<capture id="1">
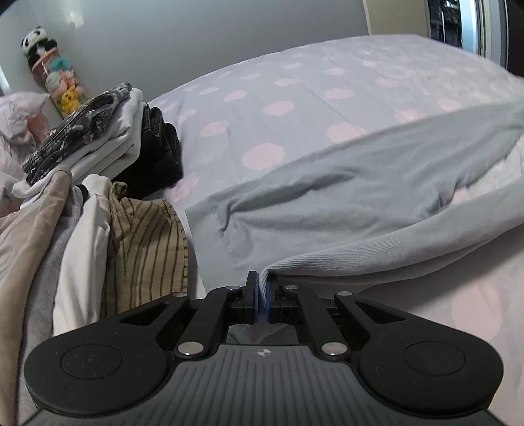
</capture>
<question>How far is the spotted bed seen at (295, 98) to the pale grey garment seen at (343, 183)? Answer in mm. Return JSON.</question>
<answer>{"answer_mm": 301}</answer>
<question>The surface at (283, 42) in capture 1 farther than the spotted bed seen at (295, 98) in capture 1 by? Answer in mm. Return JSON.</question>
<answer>{"answer_mm": 934}</answer>
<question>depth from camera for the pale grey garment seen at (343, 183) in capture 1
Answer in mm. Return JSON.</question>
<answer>{"answer_mm": 310}</answer>
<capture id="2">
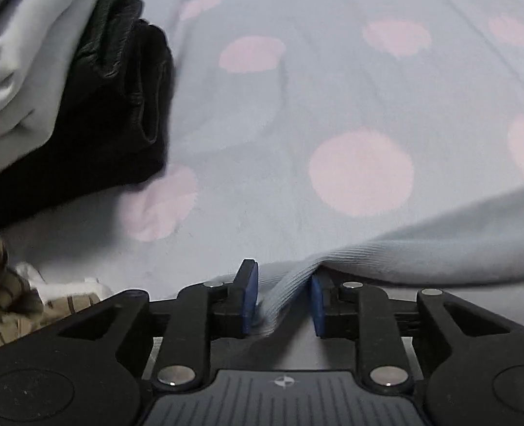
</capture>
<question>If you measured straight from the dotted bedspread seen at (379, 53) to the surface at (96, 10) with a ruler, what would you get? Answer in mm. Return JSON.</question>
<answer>{"answer_mm": 255}</answer>
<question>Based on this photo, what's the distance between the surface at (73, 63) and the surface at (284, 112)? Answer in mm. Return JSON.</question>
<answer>{"answer_mm": 163}</answer>
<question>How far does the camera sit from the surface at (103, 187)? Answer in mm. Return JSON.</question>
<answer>{"answer_mm": 273}</answer>
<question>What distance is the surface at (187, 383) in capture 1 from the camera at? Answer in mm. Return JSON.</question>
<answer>{"answer_mm": 46}</answer>
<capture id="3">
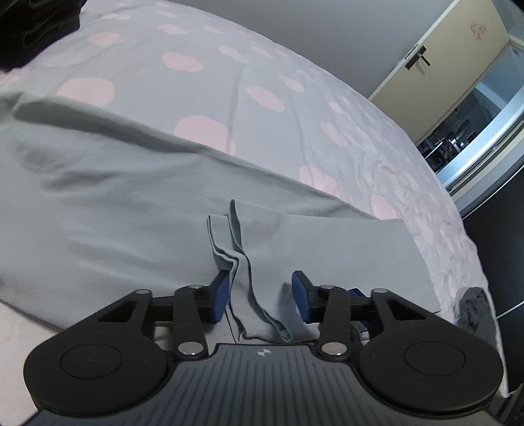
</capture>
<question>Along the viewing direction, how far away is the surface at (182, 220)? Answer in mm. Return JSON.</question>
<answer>{"answer_mm": 167}</answer>
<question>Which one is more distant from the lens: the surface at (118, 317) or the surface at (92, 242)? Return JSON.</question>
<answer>{"answer": "surface at (92, 242)"}</answer>
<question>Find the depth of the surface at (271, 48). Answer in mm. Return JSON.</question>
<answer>{"answer_mm": 643}</answer>
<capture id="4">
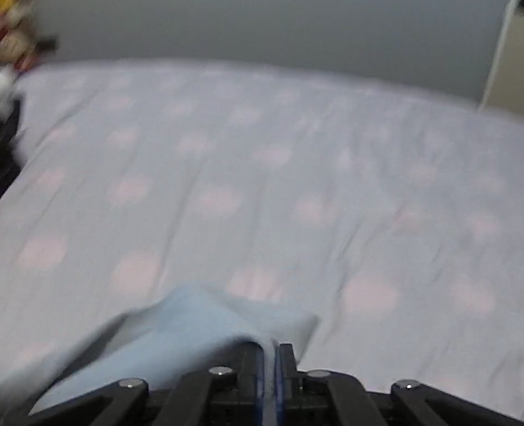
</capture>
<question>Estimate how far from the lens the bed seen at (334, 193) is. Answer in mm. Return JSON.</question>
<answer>{"answer_mm": 668}</answer>
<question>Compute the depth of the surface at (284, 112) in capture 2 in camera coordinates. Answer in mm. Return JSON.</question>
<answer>{"answer_mm": 276}</answer>
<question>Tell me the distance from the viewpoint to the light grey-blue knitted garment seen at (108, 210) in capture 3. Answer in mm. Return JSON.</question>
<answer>{"answer_mm": 141}</answer>
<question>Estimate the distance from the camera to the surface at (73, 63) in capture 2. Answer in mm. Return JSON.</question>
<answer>{"answer_mm": 202}</answer>
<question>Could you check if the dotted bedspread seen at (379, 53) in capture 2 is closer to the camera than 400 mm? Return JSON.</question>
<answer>{"answer": true}</answer>
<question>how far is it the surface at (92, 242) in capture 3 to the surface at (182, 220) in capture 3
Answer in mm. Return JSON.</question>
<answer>{"answer_mm": 66}</answer>
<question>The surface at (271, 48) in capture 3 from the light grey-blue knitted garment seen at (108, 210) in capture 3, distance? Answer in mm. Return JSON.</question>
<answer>{"answer_mm": 746}</answer>
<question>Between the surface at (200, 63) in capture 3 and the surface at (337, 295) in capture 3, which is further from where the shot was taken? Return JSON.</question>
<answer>{"answer": "surface at (200, 63) in capture 3"}</answer>
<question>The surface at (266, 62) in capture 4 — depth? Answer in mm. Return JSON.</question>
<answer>{"answer_mm": 1834}</answer>
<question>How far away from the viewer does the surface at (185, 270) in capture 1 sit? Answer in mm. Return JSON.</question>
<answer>{"answer_mm": 254}</answer>
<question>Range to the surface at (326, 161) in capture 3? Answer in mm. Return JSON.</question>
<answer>{"answer_mm": 336}</answer>
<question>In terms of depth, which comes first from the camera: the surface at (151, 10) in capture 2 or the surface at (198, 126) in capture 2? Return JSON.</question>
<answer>{"answer": "surface at (198, 126) in capture 2"}</answer>
